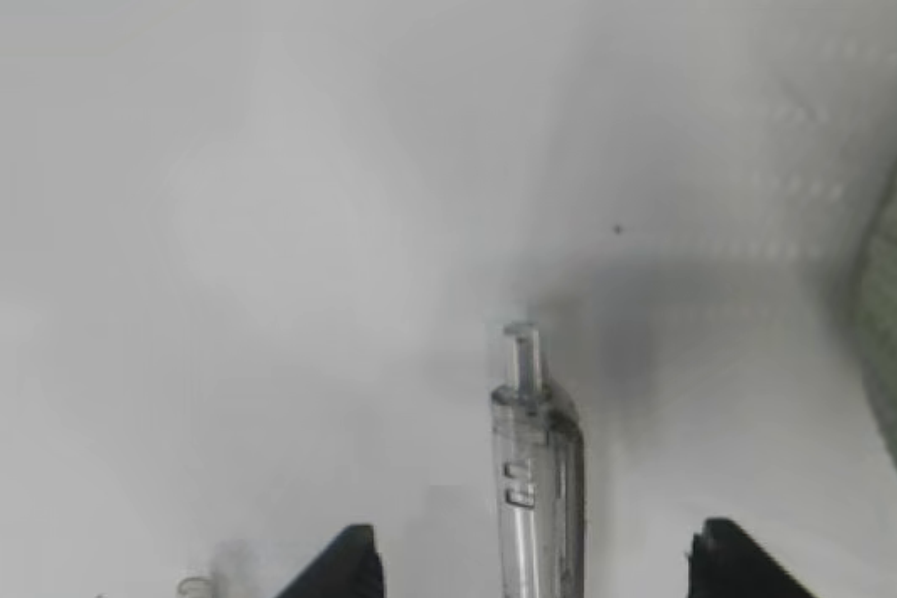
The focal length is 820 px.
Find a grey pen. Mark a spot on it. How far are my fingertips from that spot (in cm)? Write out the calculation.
Where the fingertips would meet: pixel (534, 545), depth: about 12.1 cm
Grey pen: pixel (536, 425), depth: about 13.8 cm
Forward = object depth - fingertip depth = 13.8 - 12.1 = 1.7 cm
Right of the fingertips: about 0.0 cm
Down from the fingertips: about -1.7 cm
Straight-line distance = sqrt(forward^2 + right^2 + down^2) = sqrt(1.7^2 + 0.0^2 + (-1.7)^2) = 2.4 cm
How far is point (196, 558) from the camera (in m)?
0.152
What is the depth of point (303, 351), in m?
0.140
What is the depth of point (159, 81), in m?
0.125
